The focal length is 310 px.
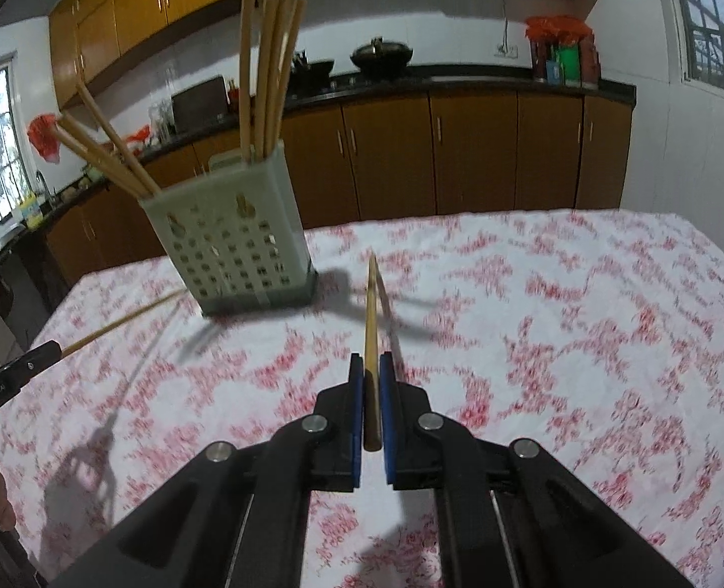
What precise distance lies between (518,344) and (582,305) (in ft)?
0.28

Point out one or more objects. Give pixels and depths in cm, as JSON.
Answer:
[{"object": "floral-clothed tabletop", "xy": [573, 311], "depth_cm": 23.0}, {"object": "pale perforated plastic holder", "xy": [235, 241], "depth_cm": 24.6}]

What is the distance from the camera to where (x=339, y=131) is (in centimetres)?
122.5

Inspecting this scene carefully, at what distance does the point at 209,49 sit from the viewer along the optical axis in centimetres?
133.2

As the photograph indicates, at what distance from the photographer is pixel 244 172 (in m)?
0.20

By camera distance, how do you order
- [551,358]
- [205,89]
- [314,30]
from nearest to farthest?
[551,358] → [314,30] → [205,89]

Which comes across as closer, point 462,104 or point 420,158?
point 462,104

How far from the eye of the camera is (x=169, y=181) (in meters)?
1.36

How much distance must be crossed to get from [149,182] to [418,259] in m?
0.27

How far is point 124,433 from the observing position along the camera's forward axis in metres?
0.19

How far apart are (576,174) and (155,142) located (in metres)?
2.64

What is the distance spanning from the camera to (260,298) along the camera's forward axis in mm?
290

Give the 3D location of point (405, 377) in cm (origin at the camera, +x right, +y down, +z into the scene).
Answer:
(3.1, 6.0, 21.6)

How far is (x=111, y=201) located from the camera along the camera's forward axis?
55.36 inches

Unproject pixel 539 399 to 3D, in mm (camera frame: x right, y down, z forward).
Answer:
(120, 73, 177)

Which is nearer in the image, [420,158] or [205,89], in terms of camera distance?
[420,158]

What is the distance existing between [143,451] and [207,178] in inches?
8.92

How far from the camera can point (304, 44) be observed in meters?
1.36
